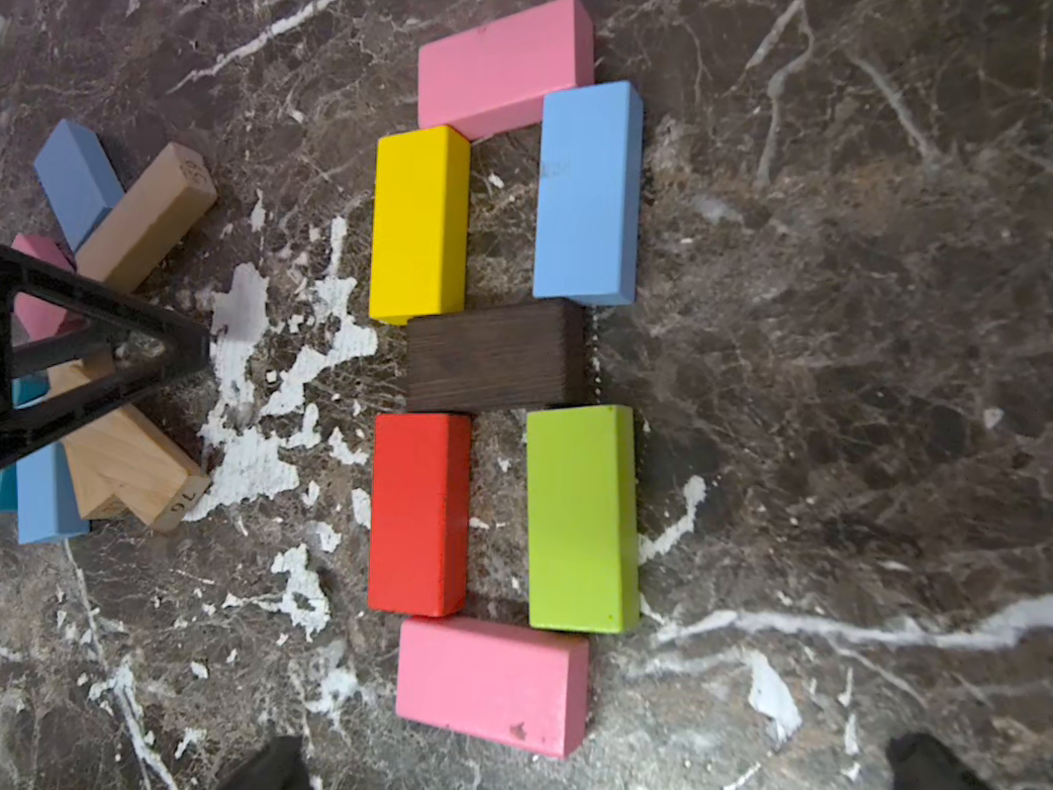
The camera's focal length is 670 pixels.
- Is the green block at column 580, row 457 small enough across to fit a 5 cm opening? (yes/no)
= yes
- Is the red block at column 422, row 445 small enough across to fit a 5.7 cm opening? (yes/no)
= yes
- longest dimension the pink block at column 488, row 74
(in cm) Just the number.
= 6.3
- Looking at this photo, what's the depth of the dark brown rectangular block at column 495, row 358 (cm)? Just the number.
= 20.8
